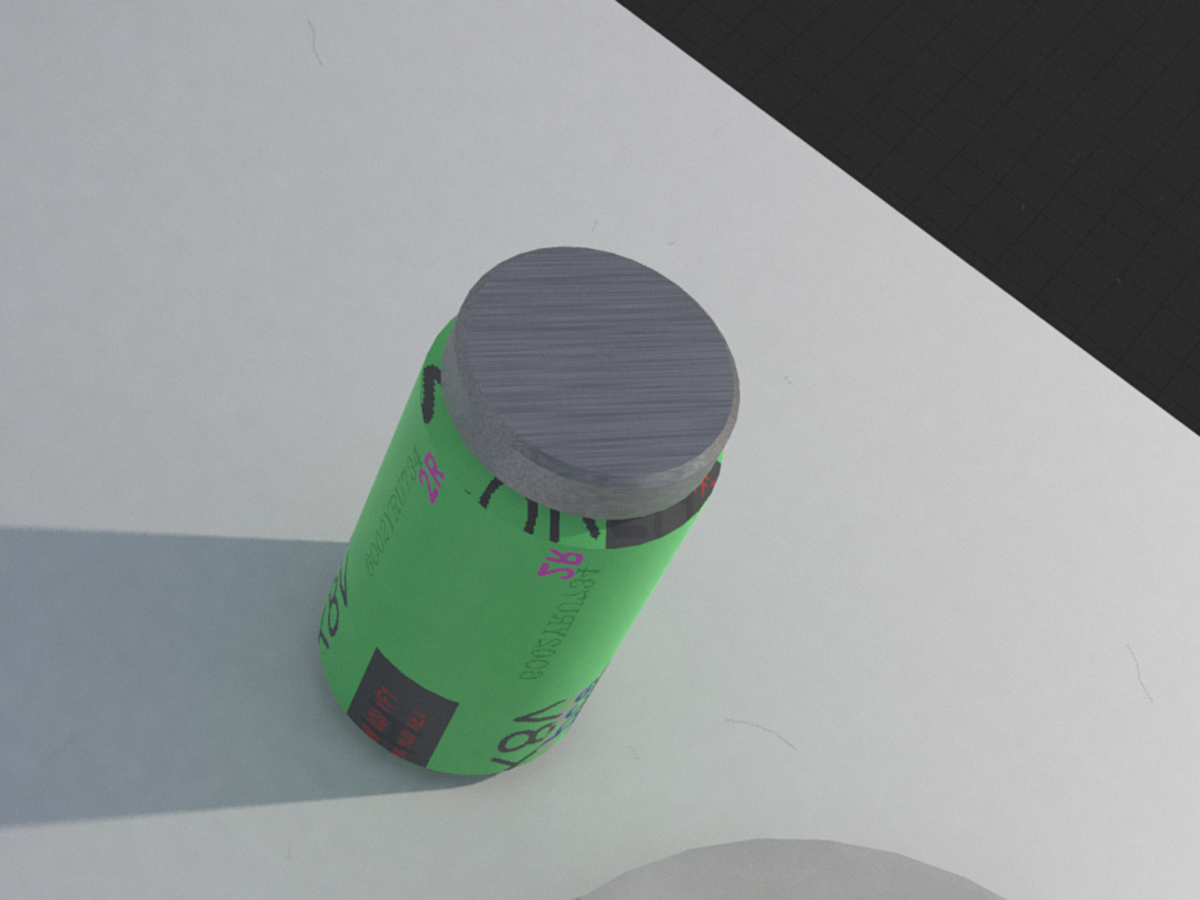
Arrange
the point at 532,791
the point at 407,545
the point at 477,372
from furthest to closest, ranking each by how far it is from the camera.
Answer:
the point at 532,791, the point at 407,545, the point at 477,372

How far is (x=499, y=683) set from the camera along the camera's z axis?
56.7 cm

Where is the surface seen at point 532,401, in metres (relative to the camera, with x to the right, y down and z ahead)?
(-0.013, -0.010, 0.515)

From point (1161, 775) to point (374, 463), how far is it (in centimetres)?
21.8

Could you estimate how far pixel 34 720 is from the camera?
0.583 meters

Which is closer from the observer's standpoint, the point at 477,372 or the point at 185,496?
the point at 477,372

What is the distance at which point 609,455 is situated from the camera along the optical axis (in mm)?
513

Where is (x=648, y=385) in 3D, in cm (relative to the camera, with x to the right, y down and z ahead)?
(1.0, -1.3, 52.7)

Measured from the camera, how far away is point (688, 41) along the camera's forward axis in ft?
6.202

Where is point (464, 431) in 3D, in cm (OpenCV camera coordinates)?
(-2.7, -0.4, 51.9)

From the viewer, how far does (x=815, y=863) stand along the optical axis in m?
0.603

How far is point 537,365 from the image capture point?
52.1 centimetres

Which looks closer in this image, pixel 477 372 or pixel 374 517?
pixel 477 372

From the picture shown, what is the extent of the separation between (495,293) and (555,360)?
0.019m

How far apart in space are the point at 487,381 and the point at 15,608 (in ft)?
0.487

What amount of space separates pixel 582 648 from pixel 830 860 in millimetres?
88

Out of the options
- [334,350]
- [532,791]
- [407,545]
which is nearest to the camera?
[407,545]

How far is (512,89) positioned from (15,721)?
0.822ft

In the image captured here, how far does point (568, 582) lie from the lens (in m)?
0.534

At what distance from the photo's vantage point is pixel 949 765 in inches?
25.65

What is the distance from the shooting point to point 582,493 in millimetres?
513

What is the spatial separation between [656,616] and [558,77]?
0.589 feet

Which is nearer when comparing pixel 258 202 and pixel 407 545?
pixel 407 545
